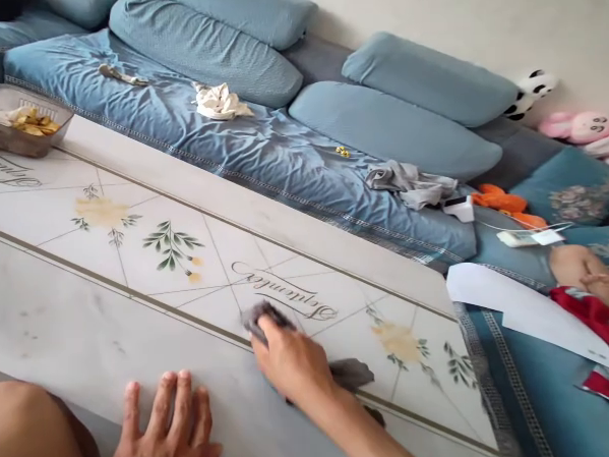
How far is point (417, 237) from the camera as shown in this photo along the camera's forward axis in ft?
4.077

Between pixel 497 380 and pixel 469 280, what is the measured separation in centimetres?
37.0

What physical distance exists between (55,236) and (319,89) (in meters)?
1.362

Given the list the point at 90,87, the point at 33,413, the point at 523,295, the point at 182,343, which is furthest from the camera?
the point at 523,295

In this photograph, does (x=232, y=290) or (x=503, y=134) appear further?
(x=503, y=134)

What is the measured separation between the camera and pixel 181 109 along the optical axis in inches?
38.15

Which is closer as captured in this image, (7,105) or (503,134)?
(7,105)

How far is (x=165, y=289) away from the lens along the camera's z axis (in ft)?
1.477

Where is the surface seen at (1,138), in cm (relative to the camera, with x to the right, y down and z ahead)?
(-51.3, -20.7, 40.7)

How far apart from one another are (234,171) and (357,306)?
646mm

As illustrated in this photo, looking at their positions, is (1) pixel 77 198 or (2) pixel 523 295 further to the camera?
(2) pixel 523 295

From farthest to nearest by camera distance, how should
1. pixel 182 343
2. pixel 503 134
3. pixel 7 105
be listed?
pixel 503 134 → pixel 7 105 → pixel 182 343

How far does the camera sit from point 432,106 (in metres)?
1.505

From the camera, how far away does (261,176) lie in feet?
3.431

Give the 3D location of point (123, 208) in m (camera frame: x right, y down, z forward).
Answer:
(-0.320, -0.046, 0.501)

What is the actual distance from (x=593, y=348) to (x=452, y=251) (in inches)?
16.30

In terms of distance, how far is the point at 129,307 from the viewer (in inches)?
15.56

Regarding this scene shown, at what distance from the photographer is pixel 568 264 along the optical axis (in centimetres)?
140.0

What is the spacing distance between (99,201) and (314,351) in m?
0.454

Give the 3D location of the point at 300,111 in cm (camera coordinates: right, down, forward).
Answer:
(-2.4, -67.2, 141.2)

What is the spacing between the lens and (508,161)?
1.754m

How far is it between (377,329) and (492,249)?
3.023ft

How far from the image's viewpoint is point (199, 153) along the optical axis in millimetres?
971
